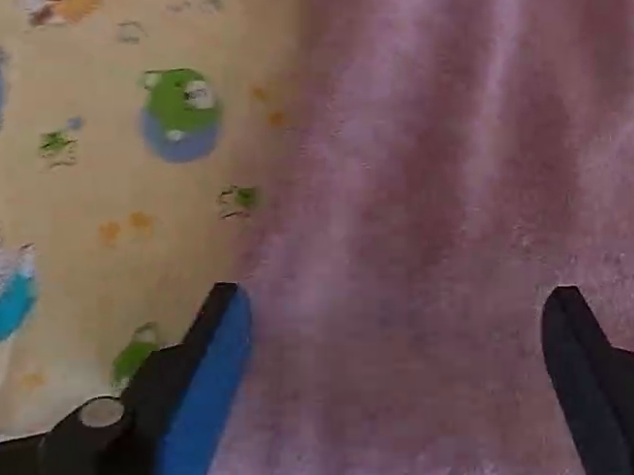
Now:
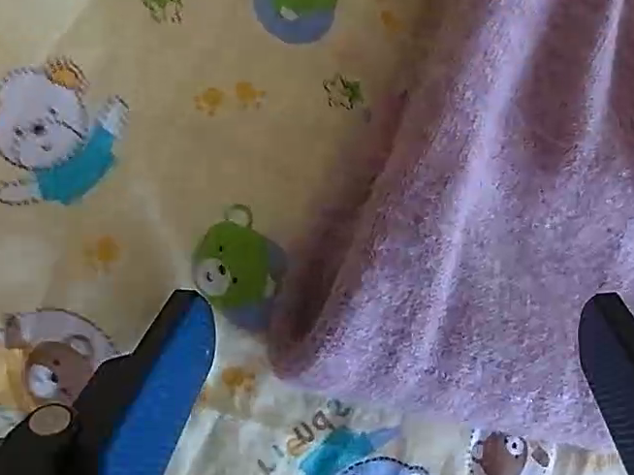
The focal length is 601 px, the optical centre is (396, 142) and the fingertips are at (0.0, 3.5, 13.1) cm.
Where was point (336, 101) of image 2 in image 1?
[232, 211]
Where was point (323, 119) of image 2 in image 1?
[218, 231]
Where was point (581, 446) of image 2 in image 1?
out of view
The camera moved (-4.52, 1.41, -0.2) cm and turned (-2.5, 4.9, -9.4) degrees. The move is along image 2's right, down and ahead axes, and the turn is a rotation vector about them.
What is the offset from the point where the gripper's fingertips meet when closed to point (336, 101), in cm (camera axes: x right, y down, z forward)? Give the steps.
In image 1: (232, 211)
Lens distortion: small
Corrected for the turn = (232, 211) rotated by (2.5, -4.9, 9.4) degrees = (169, 154)
Shift in x = 169 - 336 = -167 px
Pixels from centre = 169 - 396 = -227 px
Depth = (focal length * move right - pixels from centre * move ahead) / shift = (601 * (-4.52) - (-227) * (-0.2)) / (-167) = (-2716.52 - 45.4) / (-167) = -2761.92 / (-167) = 16.5 cm
Right of the camera = (x - centre x) * depth / focal length = (336 - 396) * 16.5 / 601 = -1.6 cm
Down from the camera = (y - centre y) * depth / focal length = (101 - 142) * 16.5 / 601 = -1.1 cm
Offset = (right, down, depth) - fingertips = (-1.6, -1.1, 16.5) - (0.0, 3.5, 13.1) = (-1.6, -4.6, 3.4) cm
Between the fingers? no
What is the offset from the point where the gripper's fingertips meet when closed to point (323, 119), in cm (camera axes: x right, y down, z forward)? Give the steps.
In image 1: (218, 231)
Lens distortion: small
Corrected for the turn = (218, 231) rotated by (2.5, -4.9, 9.4) degrees = (151, 172)
Shift in x = 151 - 323 = -172 px
Pixels from centre = 151 - 396 = -245 px
Depth = (focal length * move right - pixels from centre * move ahead) / shift = (601 * (-4.52) - (-245) * (-0.2)) / (-172) = (-2716.52 - 49) / (-172) = -2765.52 / (-172) = 16.1 cm
Right of the camera = (x - centre x) * depth / focal length = (323 - 396) * 16.1 / 601 = -2.0 cm
Down from the camera = (y - centre y) * depth / focal length = (119 - 142) * 16.1 / 601 = -0.6 cm
Offset = (right, down, depth) - fingertips = (-2.0, -0.6, 16.1) - (0.0, 3.5, 13.1) = (-2.0, -4.1, 3.0) cm
Between the fingers? no
